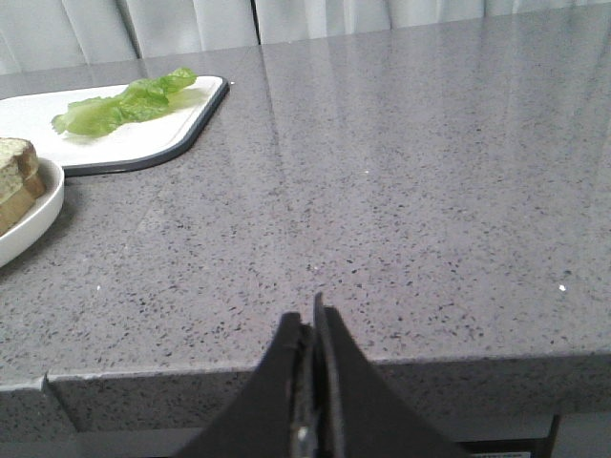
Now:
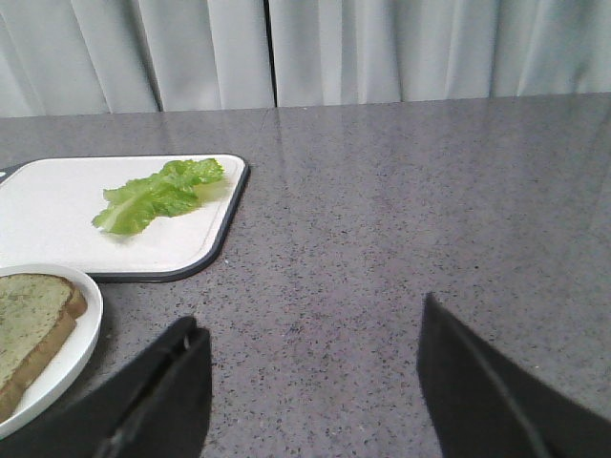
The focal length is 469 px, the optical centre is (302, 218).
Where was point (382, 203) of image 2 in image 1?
[372, 96]
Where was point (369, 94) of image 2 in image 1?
[357, 25]
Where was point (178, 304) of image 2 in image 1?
[143, 186]
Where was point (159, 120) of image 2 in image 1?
[137, 64]
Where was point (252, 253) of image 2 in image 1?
[228, 143]
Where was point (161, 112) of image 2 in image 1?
[140, 59]
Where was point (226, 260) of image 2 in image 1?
[199, 150]
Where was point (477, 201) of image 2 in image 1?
[476, 85]
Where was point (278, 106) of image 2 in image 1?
[261, 43]
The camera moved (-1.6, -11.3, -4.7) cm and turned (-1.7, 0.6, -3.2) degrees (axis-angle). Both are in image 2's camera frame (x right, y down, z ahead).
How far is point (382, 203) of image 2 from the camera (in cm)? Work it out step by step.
In image 1: (372, 96)
Lens distortion: small
Corrected for the turn = (372, 96) rotated by (1.7, -0.6, 3.2) degrees = (375, 85)
Parallax in y = 85 - 203 = -118 px
Pixels from centre = 85 - 218 = -133 px
Depth = (focal length * move down - pixels from centre * move ahead) / parallax = (469 * (-11.3) - (-133) * (-4.7)) / (-118) = (-5299.7 - 625.1) / (-118) = -5924.8 / (-118) = 50.2 cm
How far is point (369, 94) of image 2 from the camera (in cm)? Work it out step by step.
In image 1: (357, 25)
Lens distortion: small
Corrected for the turn = (357, 25) rotated by (1.7, -0.6, 3.2) degrees = (364, 12)
Parallax in y = 12 - 94 = -82 px
Pixels from centre = 12 - 218 = -206 px
Depth = (focal length * move down - pixels from centre * move ahead) / parallax = (469 * (-11.3) - (-206) * (-4.7)) / (-82) = (-5299.7 - 968.2) / (-82) = -6267.9 / (-82) = 76.4 cm
